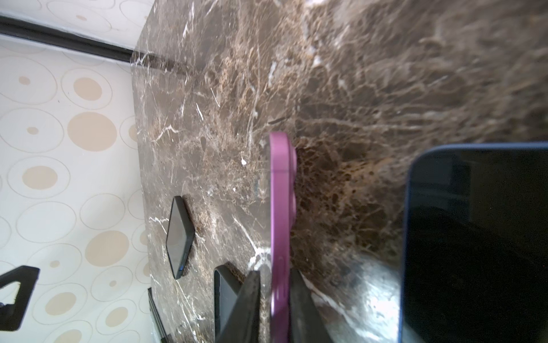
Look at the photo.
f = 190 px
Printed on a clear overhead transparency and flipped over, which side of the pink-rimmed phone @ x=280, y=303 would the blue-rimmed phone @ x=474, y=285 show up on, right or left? Left
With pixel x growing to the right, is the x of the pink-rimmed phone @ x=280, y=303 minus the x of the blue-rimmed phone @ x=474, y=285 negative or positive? Negative
